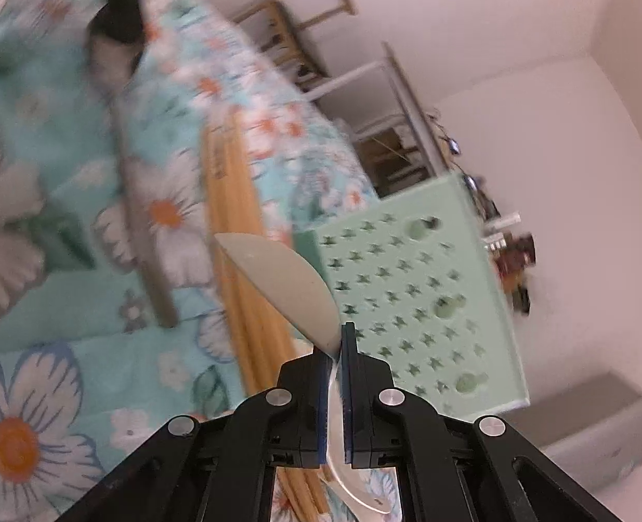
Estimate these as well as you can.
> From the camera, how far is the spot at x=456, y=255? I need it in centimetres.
21.2cm
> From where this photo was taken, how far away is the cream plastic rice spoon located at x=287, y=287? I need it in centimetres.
10.2cm
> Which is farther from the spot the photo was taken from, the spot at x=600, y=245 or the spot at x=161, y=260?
the spot at x=600, y=245
